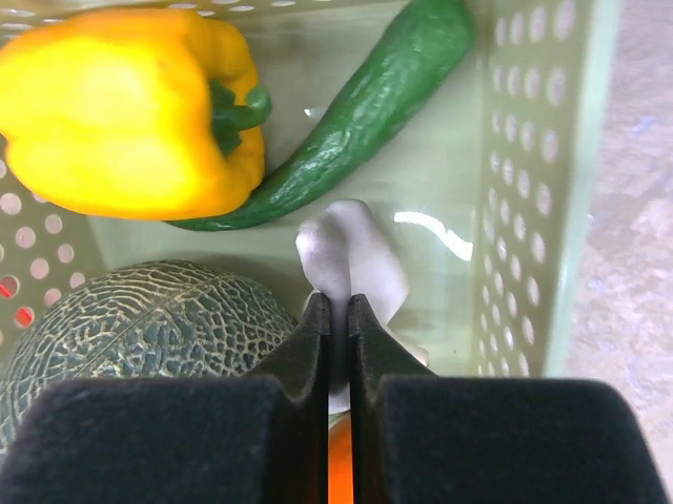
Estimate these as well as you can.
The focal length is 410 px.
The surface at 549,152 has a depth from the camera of 4.4 inches.
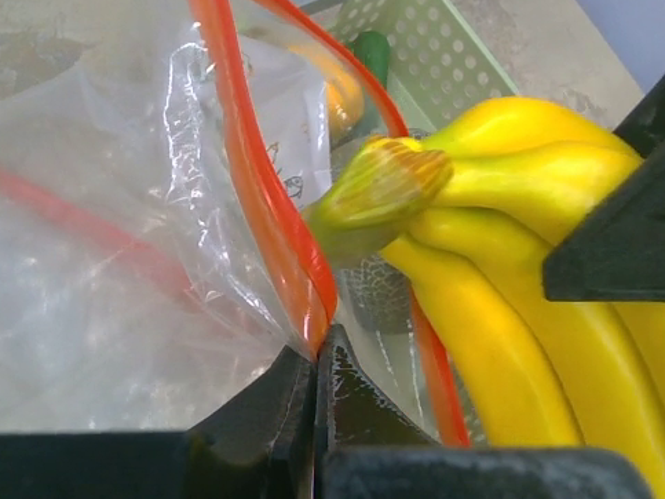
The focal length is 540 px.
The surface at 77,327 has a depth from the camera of 12.0 inches.
